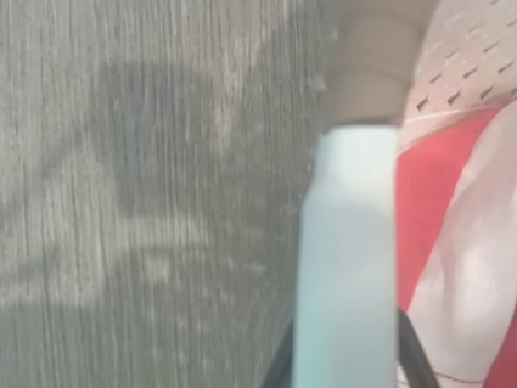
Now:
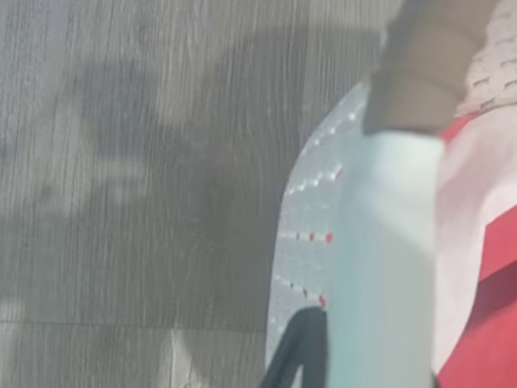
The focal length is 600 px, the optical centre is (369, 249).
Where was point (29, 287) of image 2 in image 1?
out of view
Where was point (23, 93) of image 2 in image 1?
out of view
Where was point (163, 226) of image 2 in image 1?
[206, 289]
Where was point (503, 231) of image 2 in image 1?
moved
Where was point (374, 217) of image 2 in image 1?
moved
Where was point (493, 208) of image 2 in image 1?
moved
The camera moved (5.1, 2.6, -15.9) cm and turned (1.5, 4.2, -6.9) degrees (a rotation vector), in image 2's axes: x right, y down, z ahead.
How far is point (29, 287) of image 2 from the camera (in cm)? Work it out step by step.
Same point in image 1: out of view, so can't triangulate
Depth ≈ 34.4 cm
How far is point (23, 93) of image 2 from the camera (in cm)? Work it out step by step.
Same point in image 1: out of view, so can't triangulate
Depth ≈ 34.0 cm
